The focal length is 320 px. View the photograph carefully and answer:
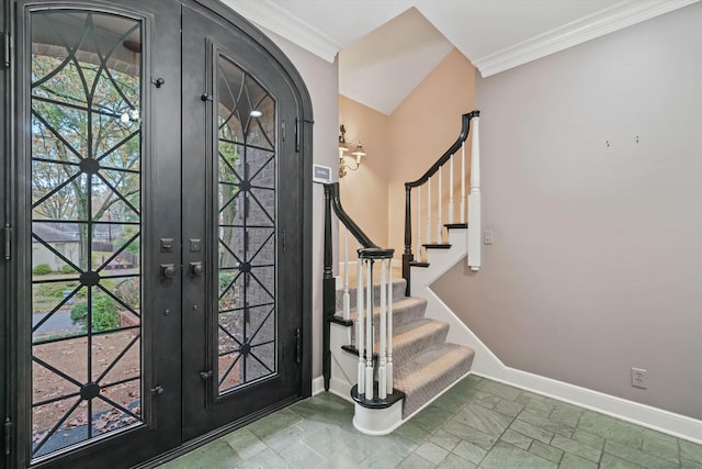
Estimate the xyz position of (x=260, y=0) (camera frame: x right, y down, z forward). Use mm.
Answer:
(-580, -1499, 2047)

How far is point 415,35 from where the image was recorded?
3.51 m

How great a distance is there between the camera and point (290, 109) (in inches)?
90.7

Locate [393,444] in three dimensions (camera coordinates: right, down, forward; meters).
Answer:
(0.25, 1.23, 1.87)

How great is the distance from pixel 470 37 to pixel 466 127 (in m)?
0.72

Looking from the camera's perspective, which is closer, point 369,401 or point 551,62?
point 369,401

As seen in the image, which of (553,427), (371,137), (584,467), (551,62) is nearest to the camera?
(584,467)

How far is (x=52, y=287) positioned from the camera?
1.42 m

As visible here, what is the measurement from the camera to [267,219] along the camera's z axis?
218 centimetres

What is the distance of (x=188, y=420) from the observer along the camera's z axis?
181 centimetres

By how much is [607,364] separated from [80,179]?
3388 mm

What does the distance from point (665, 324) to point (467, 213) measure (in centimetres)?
155

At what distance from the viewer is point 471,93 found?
139 inches

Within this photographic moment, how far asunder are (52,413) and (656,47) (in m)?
3.97

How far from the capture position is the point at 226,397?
1.96 m

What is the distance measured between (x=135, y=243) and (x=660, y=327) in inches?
127

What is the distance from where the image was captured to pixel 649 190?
2.12 meters

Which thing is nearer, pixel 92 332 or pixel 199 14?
pixel 92 332

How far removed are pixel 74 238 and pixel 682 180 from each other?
3430 mm

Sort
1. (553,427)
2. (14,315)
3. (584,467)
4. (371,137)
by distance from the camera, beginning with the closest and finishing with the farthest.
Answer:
(14,315) < (584,467) < (553,427) < (371,137)

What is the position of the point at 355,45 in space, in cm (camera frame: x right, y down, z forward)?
(5, -203, 343)

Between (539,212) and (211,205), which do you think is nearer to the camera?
(211,205)

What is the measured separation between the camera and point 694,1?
1976mm
